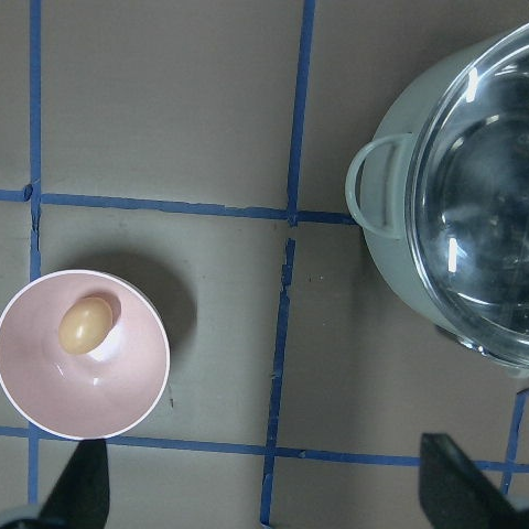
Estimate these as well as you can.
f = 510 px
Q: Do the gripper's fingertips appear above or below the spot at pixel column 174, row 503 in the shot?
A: In the shot, the gripper's fingertips are above the spot at pixel column 174, row 503.
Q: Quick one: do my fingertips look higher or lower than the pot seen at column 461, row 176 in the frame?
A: The fingertips are lower in the frame.
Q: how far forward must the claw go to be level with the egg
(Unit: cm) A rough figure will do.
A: 29 centimeters from the fingertips.
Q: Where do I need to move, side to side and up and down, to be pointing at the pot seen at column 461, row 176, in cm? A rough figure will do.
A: Move the gripper 19 centimeters right and 10 centimeters up.
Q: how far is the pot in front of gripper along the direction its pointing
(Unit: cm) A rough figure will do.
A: Around 28 centimeters to go.
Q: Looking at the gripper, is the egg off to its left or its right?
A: Left, that's it.
